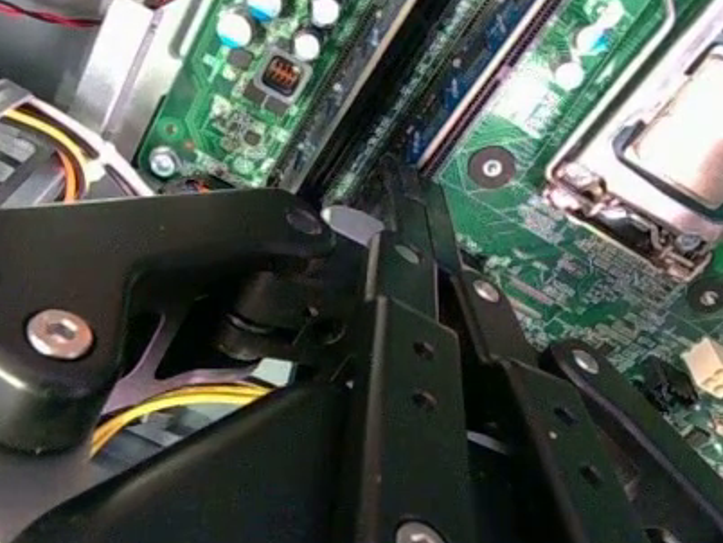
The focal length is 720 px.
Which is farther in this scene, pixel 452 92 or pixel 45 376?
pixel 452 92

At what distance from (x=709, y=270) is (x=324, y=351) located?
133mm

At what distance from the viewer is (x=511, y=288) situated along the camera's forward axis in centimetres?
20.4

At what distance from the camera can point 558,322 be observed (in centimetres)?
21.0

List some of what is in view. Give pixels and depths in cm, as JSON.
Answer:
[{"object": "processor socket", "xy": [720, 128], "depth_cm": 16.8}, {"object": "thin bluish strip", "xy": [504, 11], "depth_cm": 16.0}]

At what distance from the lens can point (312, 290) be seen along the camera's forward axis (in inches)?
4.49

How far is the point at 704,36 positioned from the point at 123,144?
145 mm

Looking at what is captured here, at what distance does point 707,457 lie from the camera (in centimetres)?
23.8

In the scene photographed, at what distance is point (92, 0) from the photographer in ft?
0.583

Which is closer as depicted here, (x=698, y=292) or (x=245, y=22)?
(x=245, y=22)

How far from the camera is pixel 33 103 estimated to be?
0.165 m

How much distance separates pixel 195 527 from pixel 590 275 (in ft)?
0.519

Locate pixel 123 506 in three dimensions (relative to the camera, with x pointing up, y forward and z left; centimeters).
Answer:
(-2.1, 6.3, 2.1)

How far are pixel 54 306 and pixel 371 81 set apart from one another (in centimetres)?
11.2

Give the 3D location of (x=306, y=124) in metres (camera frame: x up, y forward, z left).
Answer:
(0.035, 0.171, 0.013)

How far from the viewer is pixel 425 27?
0.538ft

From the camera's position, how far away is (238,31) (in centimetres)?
15.8

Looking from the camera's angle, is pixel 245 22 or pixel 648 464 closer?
pixel 648 464
